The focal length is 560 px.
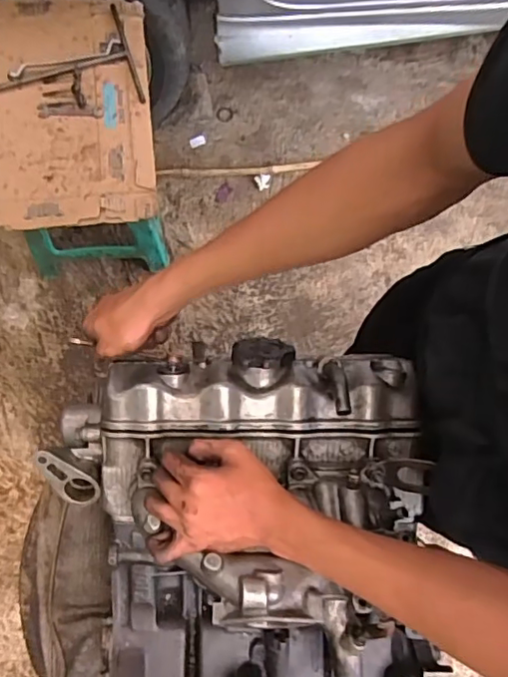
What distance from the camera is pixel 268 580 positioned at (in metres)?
0.44

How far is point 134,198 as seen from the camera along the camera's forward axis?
954 mm

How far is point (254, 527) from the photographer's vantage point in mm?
459

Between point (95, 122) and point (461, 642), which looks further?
point (95, 122)

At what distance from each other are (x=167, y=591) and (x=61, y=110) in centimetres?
81.3

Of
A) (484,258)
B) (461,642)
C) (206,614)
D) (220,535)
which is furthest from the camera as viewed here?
(206,614)

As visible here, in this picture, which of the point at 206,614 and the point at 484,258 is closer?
the point at 484,258

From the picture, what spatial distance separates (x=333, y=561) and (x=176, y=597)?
0.23 meters

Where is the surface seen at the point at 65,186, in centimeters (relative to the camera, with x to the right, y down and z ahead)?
(-32.6, -24.8, 94.7)

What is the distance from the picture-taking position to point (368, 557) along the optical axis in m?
0.42

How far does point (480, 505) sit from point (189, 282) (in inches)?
11.96

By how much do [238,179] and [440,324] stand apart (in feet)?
3.52

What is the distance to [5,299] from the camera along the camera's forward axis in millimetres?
1346

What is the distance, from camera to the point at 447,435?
0.47m

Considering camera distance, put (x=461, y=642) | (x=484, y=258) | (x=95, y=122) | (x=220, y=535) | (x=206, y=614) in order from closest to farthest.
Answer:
(x=461, y=642), (x=220, y=535), (x=484, y=258), (x=206, y=614), (x=95, y=122)

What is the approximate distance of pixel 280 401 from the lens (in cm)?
54.8

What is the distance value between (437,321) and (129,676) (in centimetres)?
45.0

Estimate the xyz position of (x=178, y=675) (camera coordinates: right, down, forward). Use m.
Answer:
(-0.081, 0.355, 0.546)

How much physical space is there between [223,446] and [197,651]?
26.3 centimetres

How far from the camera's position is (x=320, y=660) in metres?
0.56

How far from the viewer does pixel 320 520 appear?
0.45m

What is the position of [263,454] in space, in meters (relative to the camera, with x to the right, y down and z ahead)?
(0.006, 0.120, 0.549)
